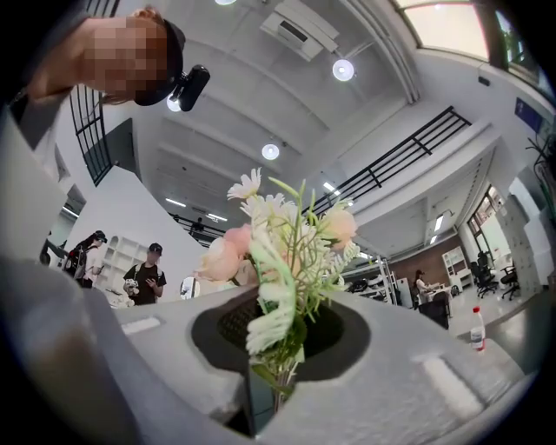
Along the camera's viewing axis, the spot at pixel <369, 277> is 2.28 meters out.
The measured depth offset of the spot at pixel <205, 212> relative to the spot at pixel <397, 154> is 5.65 meters.
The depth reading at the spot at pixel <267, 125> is 4.30 meters.
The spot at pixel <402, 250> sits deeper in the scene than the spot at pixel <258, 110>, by 0.99 meters.
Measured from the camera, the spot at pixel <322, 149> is 4.39 meters away.
